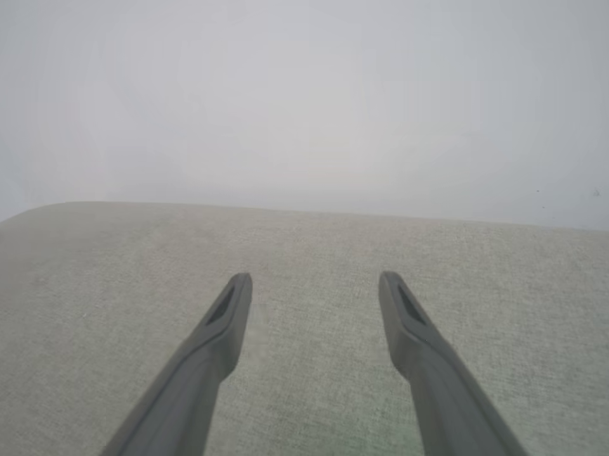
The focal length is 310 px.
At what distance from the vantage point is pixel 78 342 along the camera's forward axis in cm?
23.6

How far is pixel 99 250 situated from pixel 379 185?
14.53 inches

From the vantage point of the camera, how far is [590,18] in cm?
29.0

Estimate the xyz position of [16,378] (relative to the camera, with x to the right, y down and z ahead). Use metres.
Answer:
(-0.207, 0.108, 0.220)

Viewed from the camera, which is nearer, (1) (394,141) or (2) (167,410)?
(2) (167,410)

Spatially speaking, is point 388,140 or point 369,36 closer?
point 369,36

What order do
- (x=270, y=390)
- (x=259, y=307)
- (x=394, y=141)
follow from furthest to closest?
(x=394, y=141), (x=259, y=307), (x=270, y=390)

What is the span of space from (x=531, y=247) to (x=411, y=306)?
0.742 feet

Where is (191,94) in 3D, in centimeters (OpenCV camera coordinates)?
(-17.1, -20.4, 47.8)

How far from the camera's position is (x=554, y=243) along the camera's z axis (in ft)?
0.828

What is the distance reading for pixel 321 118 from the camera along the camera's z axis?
438 mm

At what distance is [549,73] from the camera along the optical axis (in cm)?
32.7

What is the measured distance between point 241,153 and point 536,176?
0.422 metres

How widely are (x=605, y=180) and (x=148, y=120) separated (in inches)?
26.23

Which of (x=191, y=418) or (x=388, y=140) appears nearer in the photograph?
(x=191, y=418)

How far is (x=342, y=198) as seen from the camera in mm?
503

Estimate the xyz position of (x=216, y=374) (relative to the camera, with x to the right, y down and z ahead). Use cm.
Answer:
(-2.2, 3.7, 8.0)

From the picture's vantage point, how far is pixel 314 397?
17.4 cm

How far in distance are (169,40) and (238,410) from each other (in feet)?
1.542

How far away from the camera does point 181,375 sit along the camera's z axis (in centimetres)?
7.3

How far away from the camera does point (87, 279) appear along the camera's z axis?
30.4 cm

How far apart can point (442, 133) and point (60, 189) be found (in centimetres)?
82.4

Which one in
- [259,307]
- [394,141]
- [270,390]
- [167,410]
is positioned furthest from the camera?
[394,141]
